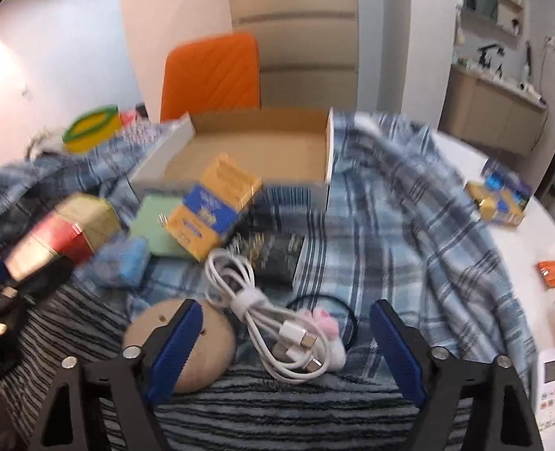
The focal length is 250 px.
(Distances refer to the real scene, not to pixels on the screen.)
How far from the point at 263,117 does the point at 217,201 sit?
0.216m

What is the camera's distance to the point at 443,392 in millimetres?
45

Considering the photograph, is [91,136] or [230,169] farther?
[91,136]

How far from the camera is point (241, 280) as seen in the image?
16.5 centimetres

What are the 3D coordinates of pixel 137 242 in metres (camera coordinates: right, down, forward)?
(-0.125, 0.014, 0.194)

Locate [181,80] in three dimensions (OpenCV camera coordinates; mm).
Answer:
(-300, -453, 627)

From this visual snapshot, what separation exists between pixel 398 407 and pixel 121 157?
18.61 inches

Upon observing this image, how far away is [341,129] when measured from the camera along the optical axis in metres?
0.356

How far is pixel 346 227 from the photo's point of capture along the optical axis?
20.9 centimetres

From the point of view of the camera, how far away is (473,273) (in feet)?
0.492

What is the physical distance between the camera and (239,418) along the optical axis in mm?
96

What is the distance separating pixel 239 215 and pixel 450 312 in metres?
0.190

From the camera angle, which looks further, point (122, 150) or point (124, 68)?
point (124, 68)

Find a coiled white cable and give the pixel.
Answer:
(261,313)

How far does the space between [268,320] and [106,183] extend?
0.323 metres

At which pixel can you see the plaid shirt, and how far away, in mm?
(406,212), 230 mm

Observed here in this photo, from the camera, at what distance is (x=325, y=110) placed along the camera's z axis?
336 millimetres

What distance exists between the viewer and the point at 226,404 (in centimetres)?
10.4

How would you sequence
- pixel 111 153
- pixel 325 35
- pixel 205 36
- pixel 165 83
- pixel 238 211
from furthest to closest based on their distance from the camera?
pixel 205 36 > pixel 325 35 > pixel 165 83 > pixel 111 153 > pixel 238 211
